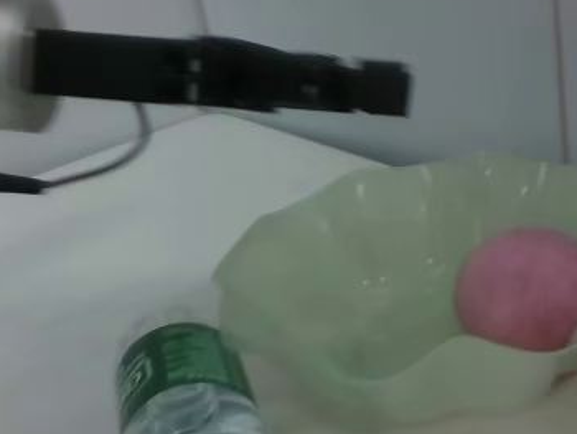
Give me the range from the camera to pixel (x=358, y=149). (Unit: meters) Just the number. 0.784
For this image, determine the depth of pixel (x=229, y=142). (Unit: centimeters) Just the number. 84.9
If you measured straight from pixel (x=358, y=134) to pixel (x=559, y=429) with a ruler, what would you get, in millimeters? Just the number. 392
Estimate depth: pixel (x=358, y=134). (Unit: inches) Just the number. 30.6
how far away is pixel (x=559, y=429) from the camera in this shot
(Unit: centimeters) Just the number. 42.2
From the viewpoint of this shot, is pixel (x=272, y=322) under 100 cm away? yes
